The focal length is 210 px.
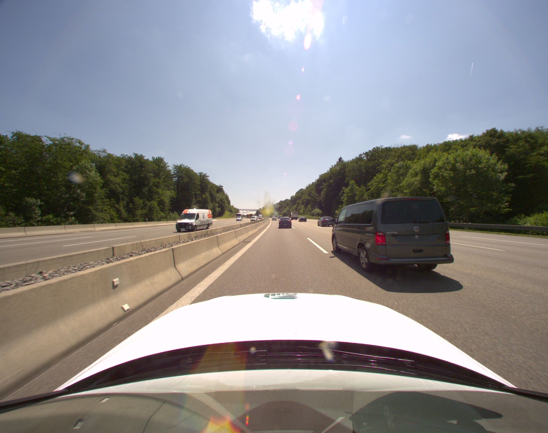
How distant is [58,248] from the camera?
11.0 m

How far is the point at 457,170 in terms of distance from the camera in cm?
2785

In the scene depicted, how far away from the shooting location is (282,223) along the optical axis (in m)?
25.7

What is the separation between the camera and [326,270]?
18.8 ft

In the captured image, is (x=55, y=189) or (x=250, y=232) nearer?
(x=250, y=232)

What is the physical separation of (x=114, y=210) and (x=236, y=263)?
78854mm

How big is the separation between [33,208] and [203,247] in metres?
64.4

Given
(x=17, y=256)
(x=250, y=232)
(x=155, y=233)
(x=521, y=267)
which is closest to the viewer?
(x=521, y=267)

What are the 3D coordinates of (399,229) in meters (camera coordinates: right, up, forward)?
(2.33, -0.26, 3.94)

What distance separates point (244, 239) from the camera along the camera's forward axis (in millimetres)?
13868

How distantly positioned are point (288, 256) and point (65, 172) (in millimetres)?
66851

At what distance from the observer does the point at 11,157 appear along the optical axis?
44302mm

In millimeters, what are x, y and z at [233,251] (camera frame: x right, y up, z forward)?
(-2007, -1617, 9237)

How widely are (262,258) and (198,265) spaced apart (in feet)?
7.59

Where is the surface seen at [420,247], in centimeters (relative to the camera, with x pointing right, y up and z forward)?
(259, -58, 372)

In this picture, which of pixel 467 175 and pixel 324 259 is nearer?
pixel 324 259

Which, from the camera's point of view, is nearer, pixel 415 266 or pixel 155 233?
pixel 415 266

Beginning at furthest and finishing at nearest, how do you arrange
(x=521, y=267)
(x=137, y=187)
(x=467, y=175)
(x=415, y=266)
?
(x=137, y=187) > (x=467, y=175) > (x=521, y=267) > (x=415, y=266)

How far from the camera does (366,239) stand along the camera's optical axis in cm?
522

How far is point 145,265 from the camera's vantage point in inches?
156

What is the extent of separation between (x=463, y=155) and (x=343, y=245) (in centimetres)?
2829

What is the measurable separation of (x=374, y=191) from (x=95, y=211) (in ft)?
239

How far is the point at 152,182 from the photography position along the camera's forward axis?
260ft
